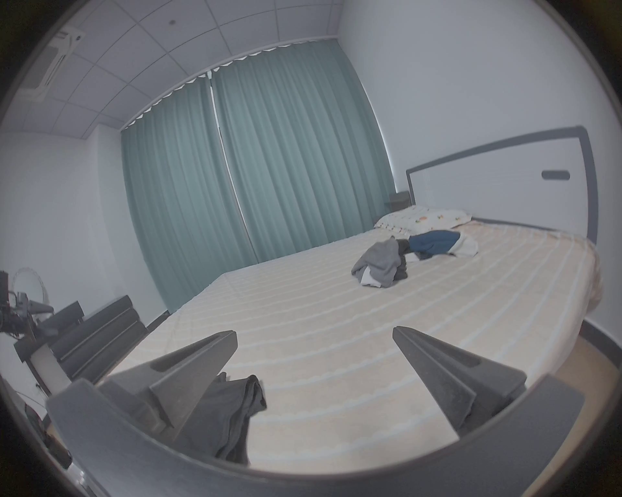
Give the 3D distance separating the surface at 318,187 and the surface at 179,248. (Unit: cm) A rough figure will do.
about 175 cm
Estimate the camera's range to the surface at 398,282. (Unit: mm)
about 548 mm
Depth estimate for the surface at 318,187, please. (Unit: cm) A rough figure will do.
about 167 cm
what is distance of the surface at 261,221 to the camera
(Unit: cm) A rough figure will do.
about 171 cm
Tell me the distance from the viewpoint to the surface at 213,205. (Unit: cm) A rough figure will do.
about 163 cm
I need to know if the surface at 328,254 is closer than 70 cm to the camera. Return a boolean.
false
